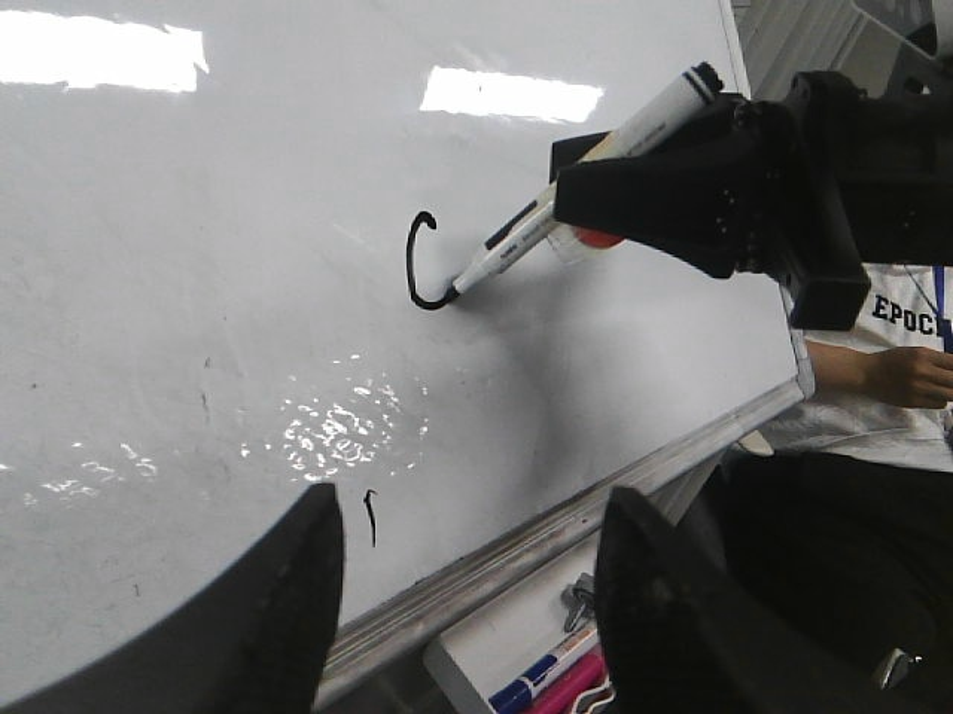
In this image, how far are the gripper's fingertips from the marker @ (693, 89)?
20.2 centimeters

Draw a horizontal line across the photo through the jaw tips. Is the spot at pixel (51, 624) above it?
no

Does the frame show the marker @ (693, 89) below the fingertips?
no

